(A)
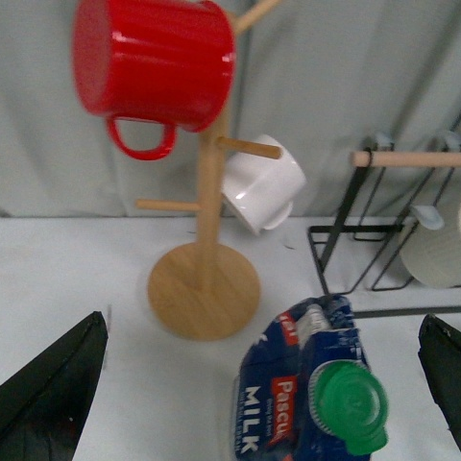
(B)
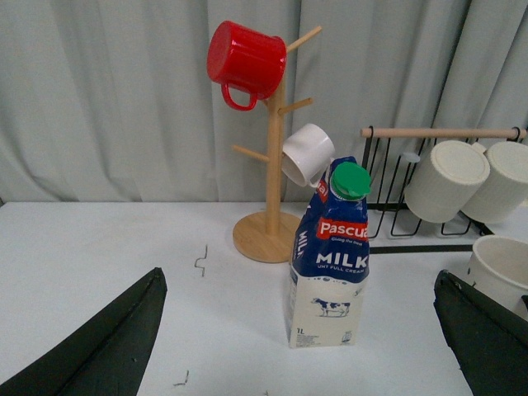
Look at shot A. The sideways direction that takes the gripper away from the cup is right.
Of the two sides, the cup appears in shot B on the right.
